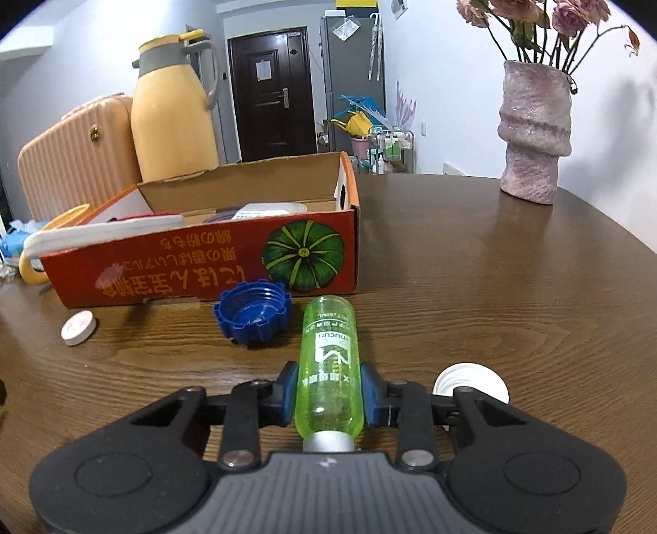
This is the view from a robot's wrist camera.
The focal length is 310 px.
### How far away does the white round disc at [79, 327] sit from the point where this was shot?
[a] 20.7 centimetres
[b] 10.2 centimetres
[a]

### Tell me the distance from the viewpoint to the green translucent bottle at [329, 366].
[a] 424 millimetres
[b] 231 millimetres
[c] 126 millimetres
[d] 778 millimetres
[c]

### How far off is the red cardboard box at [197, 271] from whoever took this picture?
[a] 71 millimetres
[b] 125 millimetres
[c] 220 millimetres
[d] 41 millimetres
[c]

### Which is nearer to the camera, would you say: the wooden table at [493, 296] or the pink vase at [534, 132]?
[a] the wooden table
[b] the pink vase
[a]

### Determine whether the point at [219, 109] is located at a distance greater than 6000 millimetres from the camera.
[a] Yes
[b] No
[b]

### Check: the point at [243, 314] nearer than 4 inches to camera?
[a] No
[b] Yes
[a]

